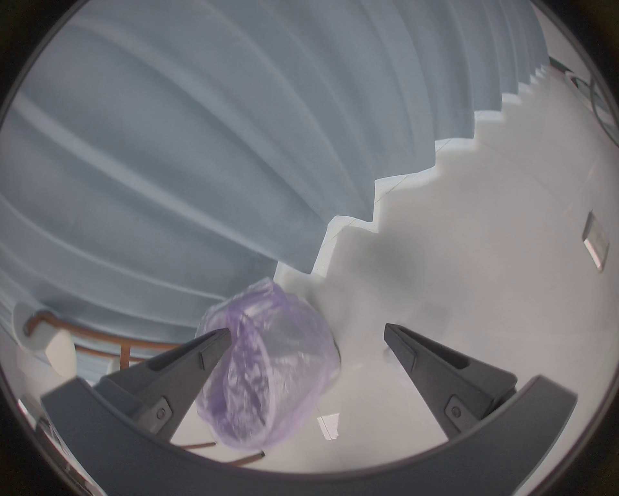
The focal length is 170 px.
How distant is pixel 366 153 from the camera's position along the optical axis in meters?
0.322

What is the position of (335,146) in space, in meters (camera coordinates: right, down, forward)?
(0.041, -0.152, 0.222)

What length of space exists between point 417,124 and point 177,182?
42.3 cm

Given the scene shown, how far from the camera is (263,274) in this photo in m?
0.475

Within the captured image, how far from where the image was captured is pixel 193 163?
18.9 cm

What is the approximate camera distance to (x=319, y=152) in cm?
23.4

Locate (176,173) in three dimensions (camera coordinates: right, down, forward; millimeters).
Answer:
(-174, -100, 172)

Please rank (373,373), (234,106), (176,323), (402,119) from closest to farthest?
(234,106)
(402,119)
(373,373)
(176,323)

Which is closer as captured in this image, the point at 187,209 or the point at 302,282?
the point at 187,209

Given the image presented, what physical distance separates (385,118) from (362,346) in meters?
0.475

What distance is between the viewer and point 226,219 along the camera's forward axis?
24.0 centimetres

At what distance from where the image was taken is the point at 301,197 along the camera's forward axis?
0.366 m

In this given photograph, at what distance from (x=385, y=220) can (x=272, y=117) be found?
341 millimetres

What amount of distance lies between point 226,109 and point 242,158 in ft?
0.272

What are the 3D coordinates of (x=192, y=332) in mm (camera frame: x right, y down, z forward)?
(-444, 319, 519)

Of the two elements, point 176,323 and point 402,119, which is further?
point 176,323

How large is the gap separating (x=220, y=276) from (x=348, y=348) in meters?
0.347

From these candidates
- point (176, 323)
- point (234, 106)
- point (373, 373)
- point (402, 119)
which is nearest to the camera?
point (234, 106)

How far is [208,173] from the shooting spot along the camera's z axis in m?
0.208

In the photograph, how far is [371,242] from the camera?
405 millimetres

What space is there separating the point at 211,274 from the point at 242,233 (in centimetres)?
17.0

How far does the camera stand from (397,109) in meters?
0.227

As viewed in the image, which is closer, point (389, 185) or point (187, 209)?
point (187, 209)
